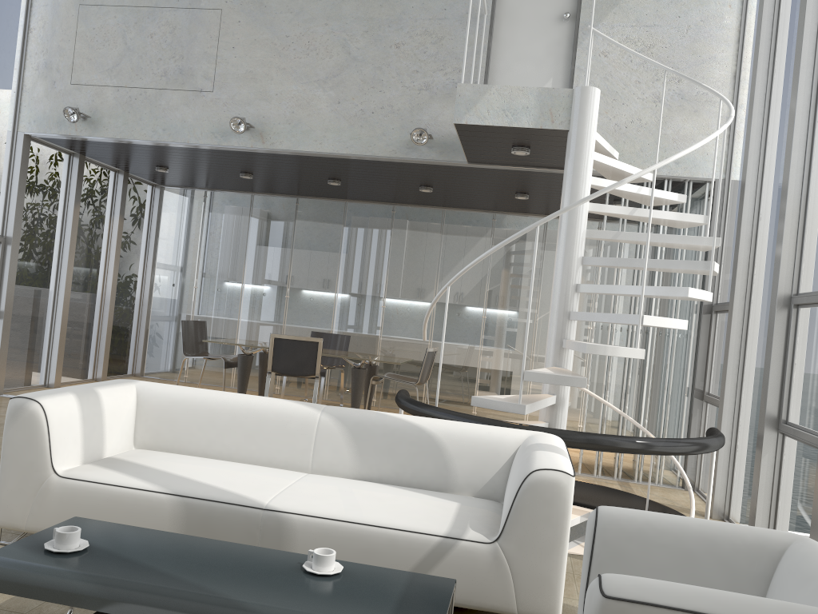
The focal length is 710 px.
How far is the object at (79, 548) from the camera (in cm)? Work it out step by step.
Opposite edges: (43, 546), (89, 545)
Actual size ≈ 14.8 cm
Apparent size = √((89 − 43)² + (546 − 545)²) = 46 px
Distance = focal length × actual size / apparent size = 710 × 14.8 / 46 = 228.4 cm
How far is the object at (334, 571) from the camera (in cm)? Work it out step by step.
Opposite edges: (301, 567), (343, 567)
Actual size ≈ 13.8 cm
Apparent size = 343 − 301 = 42 px
Distance = focal length × actual size / apparent size = 710 × 13.8 / 42 = 233.3 cm
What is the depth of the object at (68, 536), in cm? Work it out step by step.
Opposite edges: (53, 537), (80, 537)
Actual size ≈ 8.8 cm
Apparent size = 80 − 53 = 27 px
Distance = focal length × actual size / apparent size = 710 × 8.8 / 27 = 231.4 cm
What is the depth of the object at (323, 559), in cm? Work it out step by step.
Opposite edges: (307, 559), (335, 559)
Actual size ≈ 9.2 cm
Apparent size = 335 − 307 = 28 px
Distance = focal length × actual size / apparent size = 710 × 9.2 / 28 = 233.3 cm
